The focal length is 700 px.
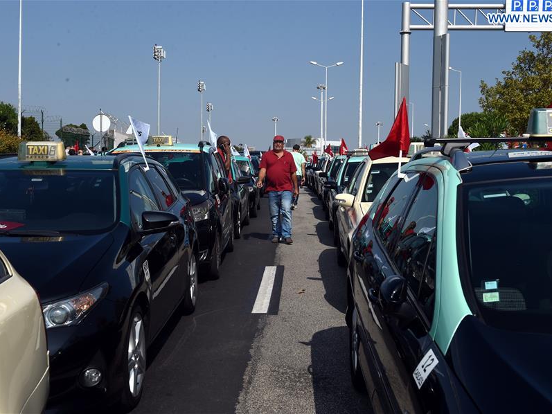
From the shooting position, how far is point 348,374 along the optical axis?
501cm

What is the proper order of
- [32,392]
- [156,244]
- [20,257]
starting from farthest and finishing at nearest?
1. [156,244]
2. [20,257]
3. [32,392]

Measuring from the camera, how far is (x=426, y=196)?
3.52 metres

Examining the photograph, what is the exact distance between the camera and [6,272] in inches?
117

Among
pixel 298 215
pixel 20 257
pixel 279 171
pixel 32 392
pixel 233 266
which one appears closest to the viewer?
pixel 32 392

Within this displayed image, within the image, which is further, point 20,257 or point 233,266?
point 233,266

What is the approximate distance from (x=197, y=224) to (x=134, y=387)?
3787mm

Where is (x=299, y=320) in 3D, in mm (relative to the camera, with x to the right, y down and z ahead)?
(224, 1082, 6615)

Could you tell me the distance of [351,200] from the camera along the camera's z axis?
8520 mm

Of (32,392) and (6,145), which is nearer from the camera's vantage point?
(32,392)

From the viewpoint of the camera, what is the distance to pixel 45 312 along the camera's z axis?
3.73 m

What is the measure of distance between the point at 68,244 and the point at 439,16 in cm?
1362

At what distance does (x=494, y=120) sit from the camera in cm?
2272

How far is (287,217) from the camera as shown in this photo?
12092mm

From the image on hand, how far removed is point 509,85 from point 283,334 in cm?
3086

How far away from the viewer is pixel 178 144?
34.2 feet

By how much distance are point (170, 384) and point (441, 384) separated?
2888 mm

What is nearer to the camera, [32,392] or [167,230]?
[32,392]

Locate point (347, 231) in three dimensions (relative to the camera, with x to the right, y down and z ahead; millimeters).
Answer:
(876, 302, 8544)

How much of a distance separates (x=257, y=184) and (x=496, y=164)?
8.72 m

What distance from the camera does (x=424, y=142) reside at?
4.32 meters

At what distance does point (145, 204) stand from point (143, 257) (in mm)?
1001

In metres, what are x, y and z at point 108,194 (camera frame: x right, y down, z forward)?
(-1.26, -0.09, 5.27)
